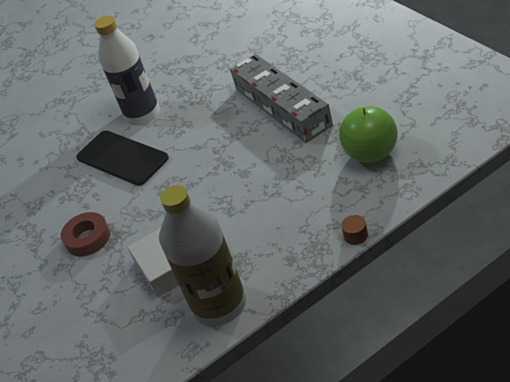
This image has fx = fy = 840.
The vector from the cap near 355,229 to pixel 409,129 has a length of 0.7 ft.
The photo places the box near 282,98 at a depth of 3.9 ft.
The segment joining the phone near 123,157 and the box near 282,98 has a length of 0.8 ft.
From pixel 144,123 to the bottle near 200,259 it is 1.4 ft.
